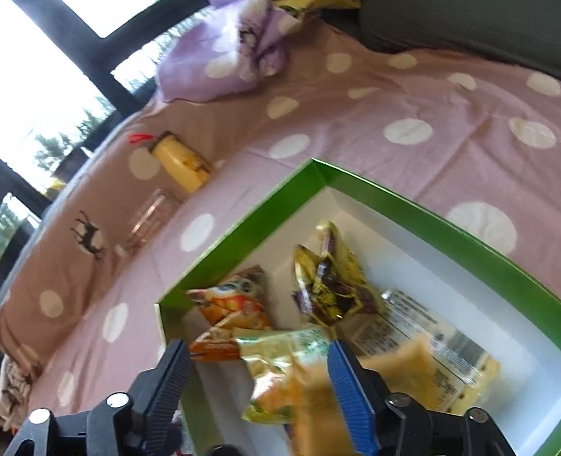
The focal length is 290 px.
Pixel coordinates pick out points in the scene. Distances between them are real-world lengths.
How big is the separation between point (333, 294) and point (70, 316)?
2.098 ft

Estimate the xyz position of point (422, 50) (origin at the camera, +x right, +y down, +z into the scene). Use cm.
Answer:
(31.0, -39.6, 47.9)

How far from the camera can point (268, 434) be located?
0.564 ft

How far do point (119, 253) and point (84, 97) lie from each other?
912mm

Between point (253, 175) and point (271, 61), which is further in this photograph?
point (271, 61)

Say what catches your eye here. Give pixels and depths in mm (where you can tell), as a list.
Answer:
- green-rimmed white cardboard box (359,185): 209 mm
- yellow bottle (181,166): 512 mm
- blurred tan snack packet (322,430)
- windows (7,68)
- orange crisp bag (229,310): 218 mm

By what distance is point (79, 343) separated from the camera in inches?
16.27

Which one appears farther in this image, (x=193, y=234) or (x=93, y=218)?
(x=93, y=218)

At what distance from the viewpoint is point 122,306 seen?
40.7 cm

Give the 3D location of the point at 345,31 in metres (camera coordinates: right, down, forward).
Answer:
(0.168, -0.494, 0.577)

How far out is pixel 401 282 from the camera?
0.672ft

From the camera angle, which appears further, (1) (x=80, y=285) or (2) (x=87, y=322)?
(1) (x=80, y=285)

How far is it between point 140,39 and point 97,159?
0.79 m

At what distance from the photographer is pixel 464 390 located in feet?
0.39

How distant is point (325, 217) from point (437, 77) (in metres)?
0.37

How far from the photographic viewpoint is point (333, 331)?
7.27 inches

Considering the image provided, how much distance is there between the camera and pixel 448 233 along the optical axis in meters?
0.14

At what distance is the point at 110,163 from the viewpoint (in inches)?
20.27
